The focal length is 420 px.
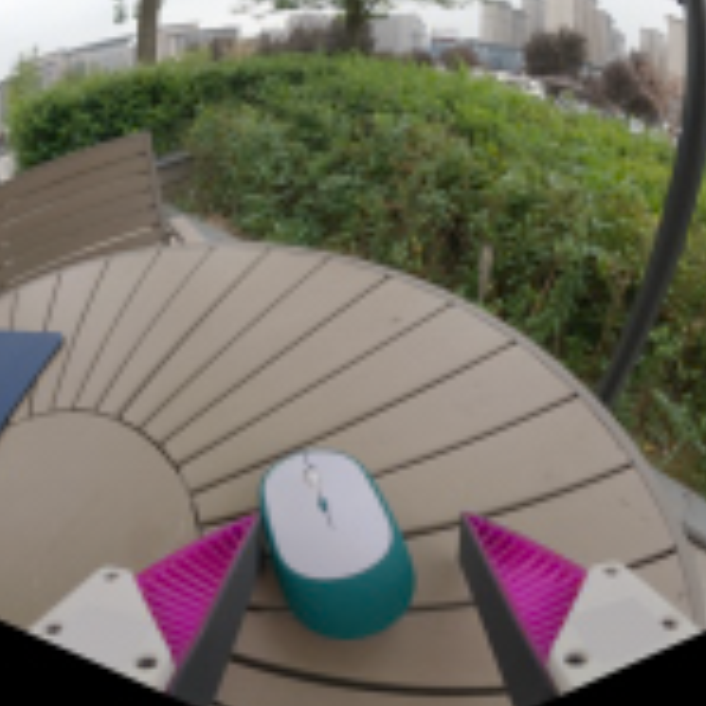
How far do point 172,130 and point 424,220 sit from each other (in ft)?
8.087

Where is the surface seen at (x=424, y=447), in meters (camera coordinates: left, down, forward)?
(-0.042, 0.056, 0.239)

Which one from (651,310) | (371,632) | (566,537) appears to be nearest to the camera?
(371,632)

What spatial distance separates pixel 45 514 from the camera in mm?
181

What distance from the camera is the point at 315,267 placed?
1.346ft

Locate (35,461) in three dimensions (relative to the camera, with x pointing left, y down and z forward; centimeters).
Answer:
(21.5, 7.1, 20.9)

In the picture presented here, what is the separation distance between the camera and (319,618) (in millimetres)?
140

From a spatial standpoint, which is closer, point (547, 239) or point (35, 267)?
point (35, 267)

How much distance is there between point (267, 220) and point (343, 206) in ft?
1.548

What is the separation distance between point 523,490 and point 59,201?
1.007 meters

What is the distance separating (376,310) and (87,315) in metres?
0.278

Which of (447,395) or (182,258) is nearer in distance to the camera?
(447,395)

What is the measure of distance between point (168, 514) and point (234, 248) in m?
0.326

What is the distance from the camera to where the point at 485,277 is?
1494 millimetres

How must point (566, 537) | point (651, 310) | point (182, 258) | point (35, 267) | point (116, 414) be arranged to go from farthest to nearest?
point (35, 267)
point (651, 310)
point (182, 258)
point (116, 414)
point (566, 537)

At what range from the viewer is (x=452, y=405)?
266 mm

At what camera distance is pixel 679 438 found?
3.261ft

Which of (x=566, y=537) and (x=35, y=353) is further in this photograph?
(x=35, y=353)

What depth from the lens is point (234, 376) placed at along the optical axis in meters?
0.282

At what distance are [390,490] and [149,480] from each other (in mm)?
138

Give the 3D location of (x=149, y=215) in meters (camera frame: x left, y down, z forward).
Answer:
(0.475, -0.321, 0.844)

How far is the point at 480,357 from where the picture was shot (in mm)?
306

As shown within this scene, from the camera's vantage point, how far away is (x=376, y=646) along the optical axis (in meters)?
0.148
